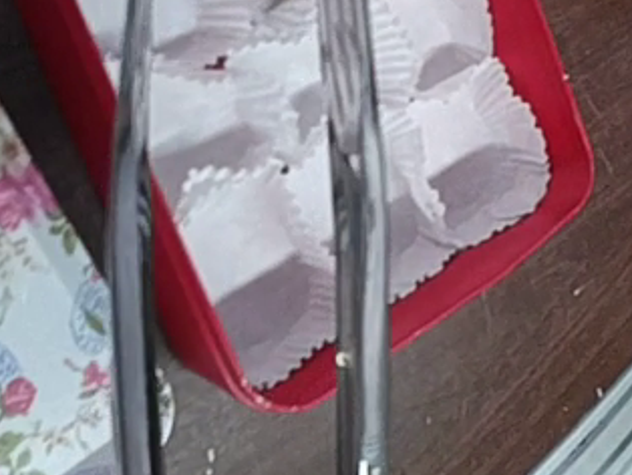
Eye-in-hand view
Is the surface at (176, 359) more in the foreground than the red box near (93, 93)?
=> no
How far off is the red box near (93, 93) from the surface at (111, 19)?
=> approx. 55 millimetres
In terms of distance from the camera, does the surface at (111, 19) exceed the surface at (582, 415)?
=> no
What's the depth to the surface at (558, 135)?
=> approx. 283 millimetres
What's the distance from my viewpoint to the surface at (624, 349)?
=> approx. 390 millimetres
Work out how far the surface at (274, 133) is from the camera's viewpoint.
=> approx. 240 millimetres
